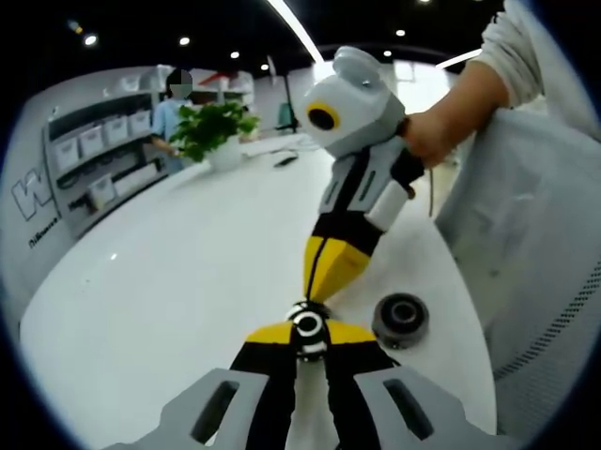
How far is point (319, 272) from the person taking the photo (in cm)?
13.1

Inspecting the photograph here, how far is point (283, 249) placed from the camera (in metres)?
0.233

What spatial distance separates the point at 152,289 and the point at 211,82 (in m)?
3.912

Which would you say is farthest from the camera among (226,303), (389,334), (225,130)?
(225,130)

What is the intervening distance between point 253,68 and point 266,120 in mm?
1587

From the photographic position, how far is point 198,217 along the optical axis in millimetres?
359

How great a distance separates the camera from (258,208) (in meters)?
0.347

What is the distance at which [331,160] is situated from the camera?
599mm

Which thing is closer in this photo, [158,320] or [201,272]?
[158,320]

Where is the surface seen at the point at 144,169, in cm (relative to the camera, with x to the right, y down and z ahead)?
(-201.0, -76.0, 178.7)

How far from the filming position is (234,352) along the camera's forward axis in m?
0.126

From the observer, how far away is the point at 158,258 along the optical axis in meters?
0.249

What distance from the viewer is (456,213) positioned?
21.4 centimetres

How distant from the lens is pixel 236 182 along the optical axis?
0.532 metres

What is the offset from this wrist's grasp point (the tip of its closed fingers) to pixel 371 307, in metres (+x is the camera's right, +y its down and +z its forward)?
(0.050, 0.005, 0.035)

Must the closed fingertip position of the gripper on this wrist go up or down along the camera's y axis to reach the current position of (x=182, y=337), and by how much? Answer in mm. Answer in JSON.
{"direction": "down", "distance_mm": 38}

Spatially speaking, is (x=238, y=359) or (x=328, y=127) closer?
(x=238, y=359)

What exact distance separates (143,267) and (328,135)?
31.5 cm

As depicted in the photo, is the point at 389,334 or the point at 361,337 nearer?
the point at 361,337

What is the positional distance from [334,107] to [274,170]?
0.477 metres

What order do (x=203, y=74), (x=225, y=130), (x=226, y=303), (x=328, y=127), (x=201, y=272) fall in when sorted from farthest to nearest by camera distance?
1. (x=203, y=74)
2. (x=225, y=130)
3. (x=201, y=272)
4. (x=226, y=303)
5. (x=328, y=127)

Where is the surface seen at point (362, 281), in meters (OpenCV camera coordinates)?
(0.053, 0.048, 0.176)

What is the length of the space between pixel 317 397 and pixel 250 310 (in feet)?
0.314

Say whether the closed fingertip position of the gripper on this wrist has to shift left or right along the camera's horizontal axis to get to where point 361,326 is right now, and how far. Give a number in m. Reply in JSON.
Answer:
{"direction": "right", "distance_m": 0.039}

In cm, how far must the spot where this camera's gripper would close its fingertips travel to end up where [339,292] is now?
5.9

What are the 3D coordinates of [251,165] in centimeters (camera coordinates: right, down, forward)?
(-20.8, -24.6, 71.0)

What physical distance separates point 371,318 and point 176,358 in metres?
0.168
